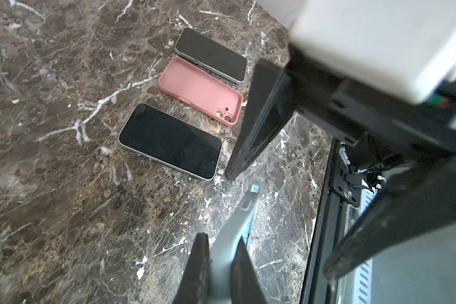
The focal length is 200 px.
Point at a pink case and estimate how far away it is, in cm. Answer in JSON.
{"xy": [183, 81], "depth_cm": 35.7}
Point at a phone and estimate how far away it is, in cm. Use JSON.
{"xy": [158, 135], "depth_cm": 29.9}
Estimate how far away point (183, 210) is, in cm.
28.0
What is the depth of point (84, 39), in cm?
32.0
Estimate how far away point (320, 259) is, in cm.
32.7
